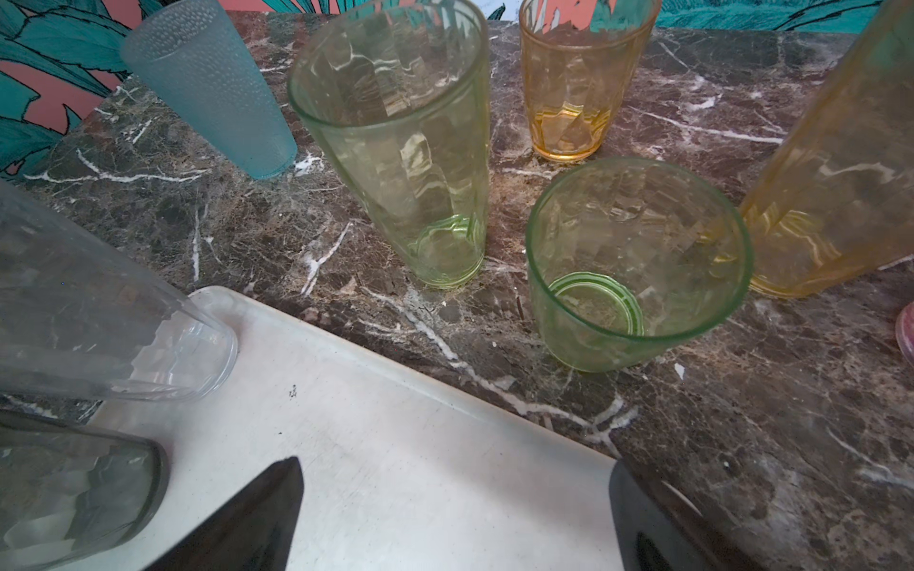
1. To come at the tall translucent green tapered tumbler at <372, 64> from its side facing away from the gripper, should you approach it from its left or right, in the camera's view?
left
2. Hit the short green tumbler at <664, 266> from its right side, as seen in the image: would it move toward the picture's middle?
yes
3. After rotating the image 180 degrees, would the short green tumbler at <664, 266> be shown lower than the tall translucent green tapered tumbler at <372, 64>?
no
